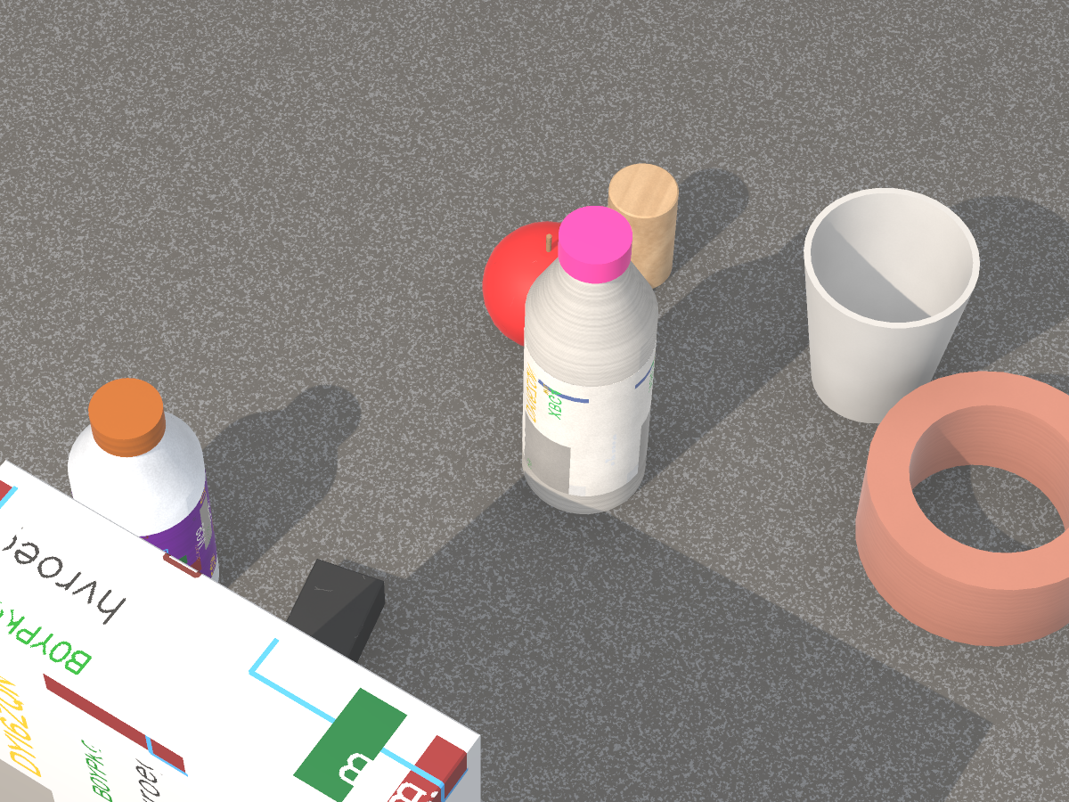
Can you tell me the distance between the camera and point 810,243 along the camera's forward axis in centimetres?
128.5

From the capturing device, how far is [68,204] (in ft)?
4.612

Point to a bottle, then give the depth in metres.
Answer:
(145, 472), 1.191 metres

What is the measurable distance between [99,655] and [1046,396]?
0.518m

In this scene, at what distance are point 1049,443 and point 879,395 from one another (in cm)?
7.9

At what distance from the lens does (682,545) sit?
130.3 centimetres

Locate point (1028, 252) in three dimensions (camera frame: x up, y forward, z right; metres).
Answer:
(0.071, 1.398, 0.235)

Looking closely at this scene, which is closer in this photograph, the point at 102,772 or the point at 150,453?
the point at 102,772

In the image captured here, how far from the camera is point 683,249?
1.396 metres

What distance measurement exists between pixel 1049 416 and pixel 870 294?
0.110m

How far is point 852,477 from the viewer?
1.325 m

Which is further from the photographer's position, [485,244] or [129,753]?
[485,244]

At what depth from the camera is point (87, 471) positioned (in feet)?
3.932

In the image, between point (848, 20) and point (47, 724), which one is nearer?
point (47, 724)

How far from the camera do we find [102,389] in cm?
118.7

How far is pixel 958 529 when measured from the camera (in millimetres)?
1310

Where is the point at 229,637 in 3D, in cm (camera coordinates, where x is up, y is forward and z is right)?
(-7.6, 93.7, -9.7)

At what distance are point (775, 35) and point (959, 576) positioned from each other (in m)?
0.353
